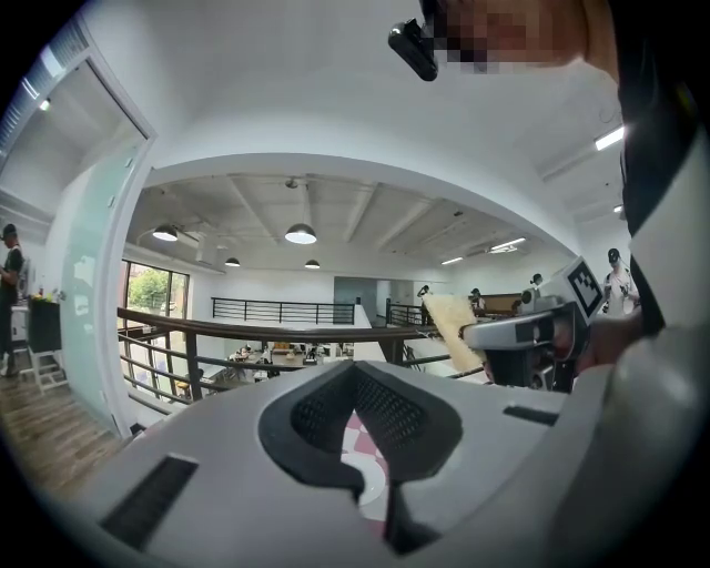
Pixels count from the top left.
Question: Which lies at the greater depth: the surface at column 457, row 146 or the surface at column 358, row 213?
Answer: surface at column 358, row 213

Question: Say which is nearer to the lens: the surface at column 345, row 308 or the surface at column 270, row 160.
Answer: surface at column 270, row 160

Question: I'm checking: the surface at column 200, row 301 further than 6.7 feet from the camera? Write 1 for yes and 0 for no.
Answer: 1

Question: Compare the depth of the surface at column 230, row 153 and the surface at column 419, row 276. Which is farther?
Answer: surface at column 419, row 276

